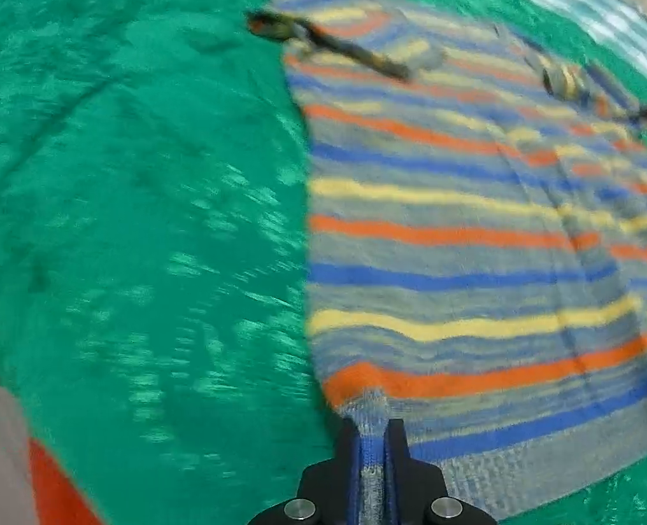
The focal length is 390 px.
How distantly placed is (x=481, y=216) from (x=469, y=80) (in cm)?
17.9

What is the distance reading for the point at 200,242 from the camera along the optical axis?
0.536ft

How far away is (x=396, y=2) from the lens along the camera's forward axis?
40.3 centimetres

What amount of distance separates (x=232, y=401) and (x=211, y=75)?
0.708ft

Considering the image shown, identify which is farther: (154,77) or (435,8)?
(435,8)

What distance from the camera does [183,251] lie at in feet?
0.523

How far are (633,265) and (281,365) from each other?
0.237m

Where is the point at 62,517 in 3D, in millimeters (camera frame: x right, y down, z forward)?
(-99, 84, 96)

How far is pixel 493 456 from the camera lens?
0.411 ft

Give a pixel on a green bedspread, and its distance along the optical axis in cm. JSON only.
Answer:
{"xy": [118, 239], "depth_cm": 15.7}

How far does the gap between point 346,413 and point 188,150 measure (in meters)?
0.153

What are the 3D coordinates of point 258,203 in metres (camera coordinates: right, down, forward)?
(-0.030, -0.028, 0.182)

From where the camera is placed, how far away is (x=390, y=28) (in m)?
0.338

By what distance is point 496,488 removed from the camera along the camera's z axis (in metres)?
0.117

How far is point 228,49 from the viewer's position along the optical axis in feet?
0.884

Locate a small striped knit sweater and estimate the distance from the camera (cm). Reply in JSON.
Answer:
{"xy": [474, 239], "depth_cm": 19.3}

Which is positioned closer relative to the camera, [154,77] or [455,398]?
[455,398]

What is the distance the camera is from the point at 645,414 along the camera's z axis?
0.457ft

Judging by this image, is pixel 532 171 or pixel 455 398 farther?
pixel 532 171
